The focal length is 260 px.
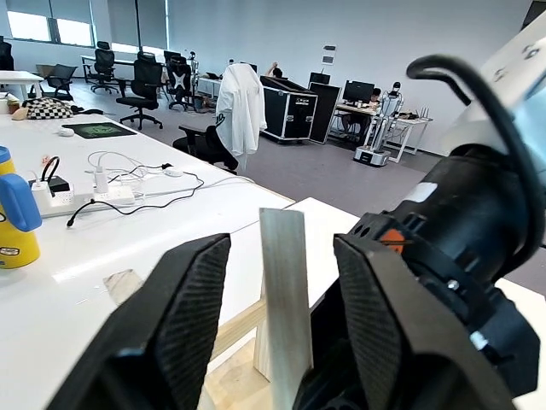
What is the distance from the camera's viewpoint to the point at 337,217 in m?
0.822

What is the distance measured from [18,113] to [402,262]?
186.7cm

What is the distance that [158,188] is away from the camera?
83.7 centimetres

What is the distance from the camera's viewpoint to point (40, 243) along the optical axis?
21.58 inches

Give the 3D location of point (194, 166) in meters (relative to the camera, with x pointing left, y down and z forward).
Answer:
(0.343, -0.233, 1.044)

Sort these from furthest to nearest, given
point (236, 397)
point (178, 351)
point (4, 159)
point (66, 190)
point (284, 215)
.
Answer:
1. point (66, 190)
2. point (4, 159)
3. point (236, 397)
4. point (284, 215)
5. point (178, 351)

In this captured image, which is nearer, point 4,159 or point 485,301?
point 485,301

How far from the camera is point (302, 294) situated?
0.112 m

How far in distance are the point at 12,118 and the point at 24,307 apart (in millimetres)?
1379

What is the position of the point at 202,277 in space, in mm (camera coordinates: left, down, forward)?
(22, 15, 74)

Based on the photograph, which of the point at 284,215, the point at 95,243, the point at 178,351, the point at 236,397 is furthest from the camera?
the point at 95,243

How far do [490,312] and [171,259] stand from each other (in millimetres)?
135

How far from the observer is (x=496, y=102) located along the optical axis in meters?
0.117

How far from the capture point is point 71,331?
38.9cm

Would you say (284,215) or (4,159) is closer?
(284,215)

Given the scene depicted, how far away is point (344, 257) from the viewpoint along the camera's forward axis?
85mm

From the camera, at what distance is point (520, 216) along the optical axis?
0.406ft

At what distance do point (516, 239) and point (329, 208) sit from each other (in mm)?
743

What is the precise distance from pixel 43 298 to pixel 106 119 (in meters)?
1.398

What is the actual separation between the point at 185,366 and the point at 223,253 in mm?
38

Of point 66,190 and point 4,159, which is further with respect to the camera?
point 66,190

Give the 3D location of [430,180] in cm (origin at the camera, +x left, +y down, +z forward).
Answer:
(-8.6, -2.5, 14.8)

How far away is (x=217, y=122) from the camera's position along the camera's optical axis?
1.956m
